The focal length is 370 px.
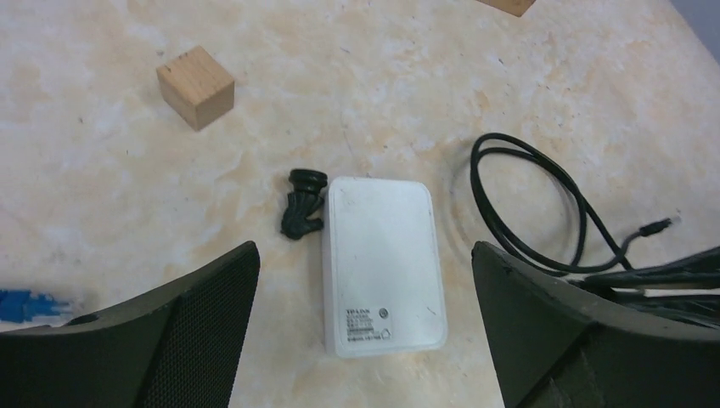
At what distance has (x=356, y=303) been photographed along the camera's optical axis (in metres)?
0.202

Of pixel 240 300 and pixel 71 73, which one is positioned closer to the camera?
pixel 240 300

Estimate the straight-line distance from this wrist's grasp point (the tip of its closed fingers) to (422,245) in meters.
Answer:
0.086

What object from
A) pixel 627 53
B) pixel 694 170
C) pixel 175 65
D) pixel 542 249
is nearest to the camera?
pixel 175 65

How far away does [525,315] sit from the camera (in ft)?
0.326

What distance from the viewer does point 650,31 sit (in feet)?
1.532

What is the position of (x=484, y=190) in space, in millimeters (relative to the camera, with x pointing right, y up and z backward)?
(87, 10, -270)

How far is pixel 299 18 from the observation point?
0.920ft

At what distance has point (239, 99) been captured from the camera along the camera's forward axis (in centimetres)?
24.2

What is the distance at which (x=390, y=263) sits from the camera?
217 millimetres

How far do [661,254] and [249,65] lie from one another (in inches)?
15.45

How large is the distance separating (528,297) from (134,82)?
243 millimetres

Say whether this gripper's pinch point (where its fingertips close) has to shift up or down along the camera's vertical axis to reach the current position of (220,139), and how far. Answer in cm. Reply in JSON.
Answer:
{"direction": "up", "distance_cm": 5.9}

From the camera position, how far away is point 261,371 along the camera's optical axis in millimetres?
196

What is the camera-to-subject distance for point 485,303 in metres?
0.132

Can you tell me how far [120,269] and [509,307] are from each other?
7.38 inches

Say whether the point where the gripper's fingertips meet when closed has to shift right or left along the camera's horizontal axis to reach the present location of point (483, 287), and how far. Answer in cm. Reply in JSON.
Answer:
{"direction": "right", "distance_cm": 4.3}

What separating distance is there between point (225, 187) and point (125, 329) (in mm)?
163

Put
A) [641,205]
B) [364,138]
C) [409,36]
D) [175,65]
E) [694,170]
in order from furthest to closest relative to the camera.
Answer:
1. [694,170]
2. [641,205]
3. [409,36]
4. [364,138]
5. [175,65]

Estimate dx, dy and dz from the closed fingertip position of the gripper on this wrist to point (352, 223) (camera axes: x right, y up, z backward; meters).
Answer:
(-0.008, 0.008, -0.068)

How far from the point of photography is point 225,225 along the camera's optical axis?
0.213m

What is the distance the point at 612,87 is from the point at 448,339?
34.2 centimetres

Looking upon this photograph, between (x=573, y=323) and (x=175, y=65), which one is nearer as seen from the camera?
(x=573, y=323)

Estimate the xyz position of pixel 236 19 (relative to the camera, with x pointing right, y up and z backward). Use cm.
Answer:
(-9.3, 13.2, -26.1)

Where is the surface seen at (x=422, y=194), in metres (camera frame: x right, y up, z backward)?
(0.037, 0.006, -0.240)

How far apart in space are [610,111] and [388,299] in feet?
1.099

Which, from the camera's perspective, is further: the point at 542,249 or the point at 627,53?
the point at 627,53
